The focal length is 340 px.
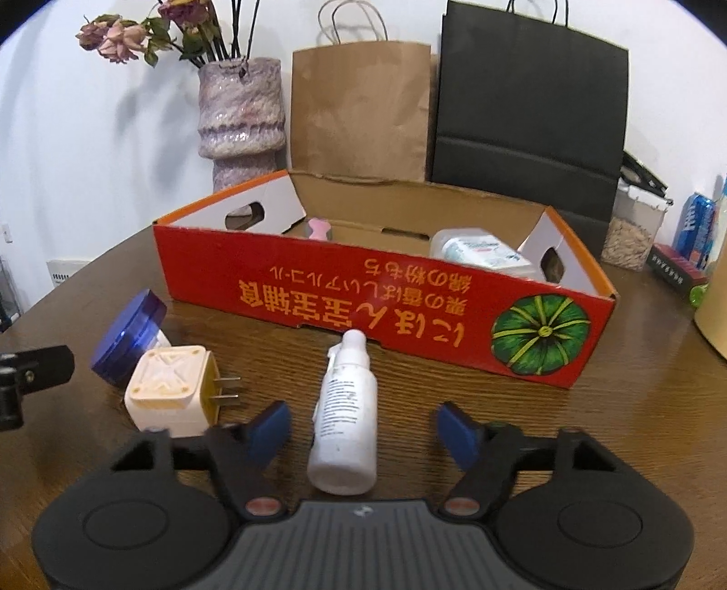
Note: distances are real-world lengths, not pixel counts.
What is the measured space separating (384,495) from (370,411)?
3.8cm

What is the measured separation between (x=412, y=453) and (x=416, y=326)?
0.246ft

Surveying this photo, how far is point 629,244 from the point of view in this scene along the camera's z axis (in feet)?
1.191

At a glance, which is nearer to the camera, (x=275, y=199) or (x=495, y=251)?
(x=495, y=251)

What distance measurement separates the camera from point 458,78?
0.301 m

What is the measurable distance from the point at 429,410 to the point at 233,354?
12.5cm

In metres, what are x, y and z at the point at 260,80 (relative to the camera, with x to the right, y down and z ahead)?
(-0.137, -0.326, 0.341)

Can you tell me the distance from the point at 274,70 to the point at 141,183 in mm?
409

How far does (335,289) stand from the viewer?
7.77 inches

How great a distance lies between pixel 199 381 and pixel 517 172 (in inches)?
15.53

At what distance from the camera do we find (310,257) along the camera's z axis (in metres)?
0.189

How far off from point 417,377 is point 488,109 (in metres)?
0.329

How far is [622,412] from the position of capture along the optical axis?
0.169 meters

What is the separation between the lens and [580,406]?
0.576 feet

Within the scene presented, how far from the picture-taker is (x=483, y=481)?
0.065 m

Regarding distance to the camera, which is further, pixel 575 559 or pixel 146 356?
pixel 146 356

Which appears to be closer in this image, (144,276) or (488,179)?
(144,276)

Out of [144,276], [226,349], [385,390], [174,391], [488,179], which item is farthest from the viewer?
[488,179]

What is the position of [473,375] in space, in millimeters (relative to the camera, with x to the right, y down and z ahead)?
(66, 29, 198)

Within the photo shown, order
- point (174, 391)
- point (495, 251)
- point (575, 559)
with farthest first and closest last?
point (495, 251) → point (174, 391) → point (575, 559)

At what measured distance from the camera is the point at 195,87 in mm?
431

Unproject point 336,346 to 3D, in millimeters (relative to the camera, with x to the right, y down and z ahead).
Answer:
(-17, 11, 202)

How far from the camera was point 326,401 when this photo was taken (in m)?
0.147
